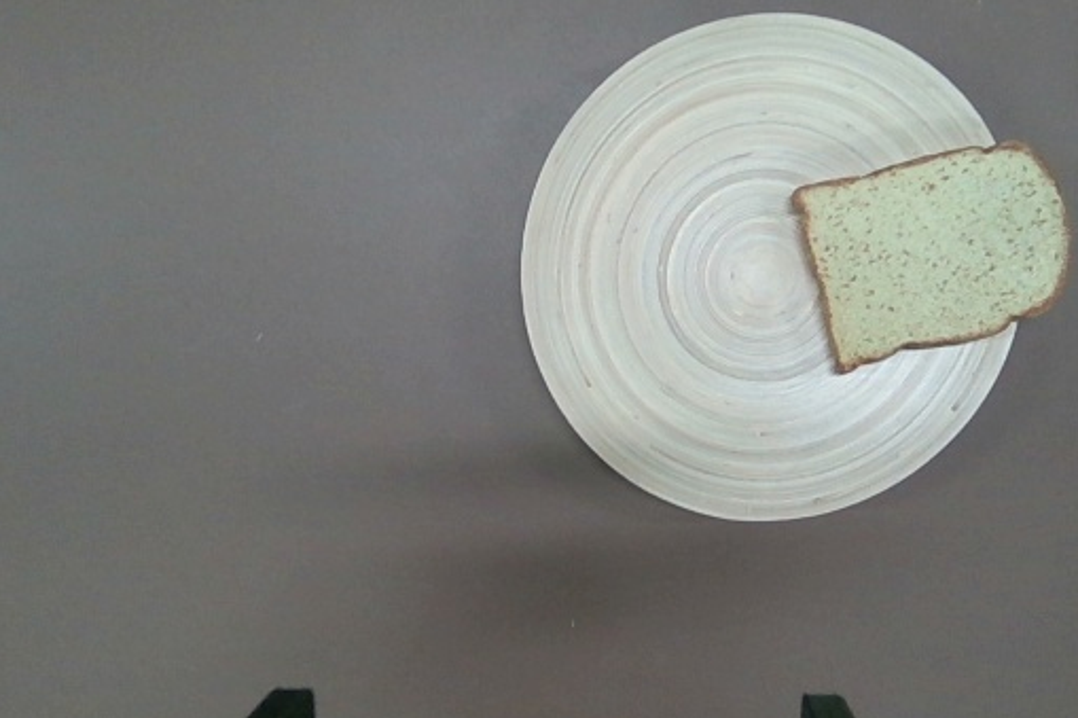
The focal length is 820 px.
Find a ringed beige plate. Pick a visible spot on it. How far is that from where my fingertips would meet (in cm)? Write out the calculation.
Where the fingertips would meet: pixel (563, 709), depth ≈ 16.4 cm
Ringed beige plate: pixel (672, 299), depth ≈ 51.6 cm
Forward = object depth - fingertip depth = 51.6 - 16.4 = 35.2 cm
Right of the fingertips ≈ 4.7 cm
Down from the fingertips ≈ -12.4 cm
Total distance = √(forward² + right² + down²) = √(35.2² + 4.7² + (-12.4)²) = 37.6 cm
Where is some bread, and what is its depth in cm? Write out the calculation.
Pixel: (935, 250)
Opposite edges: (917, 160), (964, 342)
Size in the image = √((964 - 917)² + (342 - 160)²) = 188 px
Actual size ≈ 11.0 cm
Depth = focal length × actual size / size in the image = 820 × 11.0 / 188 = 48.0 cm
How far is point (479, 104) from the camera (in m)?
0.509
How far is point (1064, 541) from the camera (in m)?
0.551
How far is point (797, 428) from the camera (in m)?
0.519
